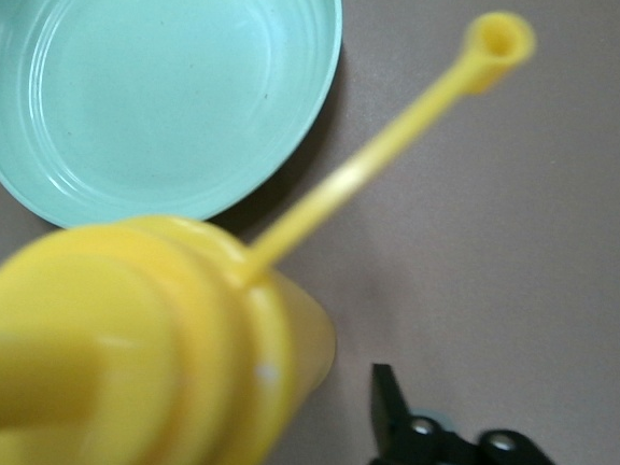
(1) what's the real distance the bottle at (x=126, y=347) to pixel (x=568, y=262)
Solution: 18.7 cm
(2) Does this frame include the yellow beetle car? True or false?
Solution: False
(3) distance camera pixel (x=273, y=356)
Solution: 7.9 cm
